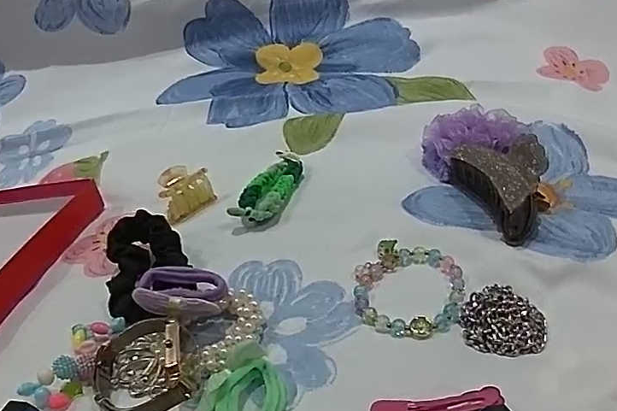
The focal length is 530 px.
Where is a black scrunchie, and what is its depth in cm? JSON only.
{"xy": [135, 231], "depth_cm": 34.9}
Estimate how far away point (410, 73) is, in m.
0.50
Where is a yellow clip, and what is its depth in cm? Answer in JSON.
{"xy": [187, 192], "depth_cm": 38.2}
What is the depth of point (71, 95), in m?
0.61
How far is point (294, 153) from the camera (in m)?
0.42
